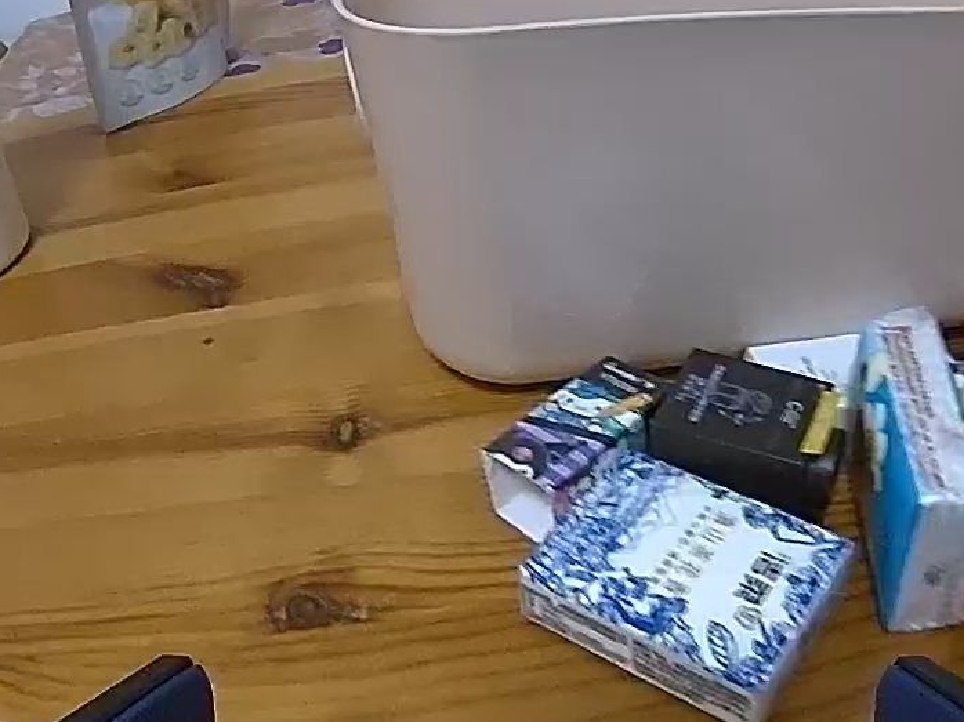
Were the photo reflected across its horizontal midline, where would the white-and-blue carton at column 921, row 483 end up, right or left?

right

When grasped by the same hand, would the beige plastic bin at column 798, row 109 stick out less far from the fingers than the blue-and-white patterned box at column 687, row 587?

no

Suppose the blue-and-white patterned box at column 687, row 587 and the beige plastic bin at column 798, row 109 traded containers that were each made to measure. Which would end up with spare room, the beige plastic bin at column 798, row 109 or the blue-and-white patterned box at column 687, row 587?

the blue-and-white patterned box

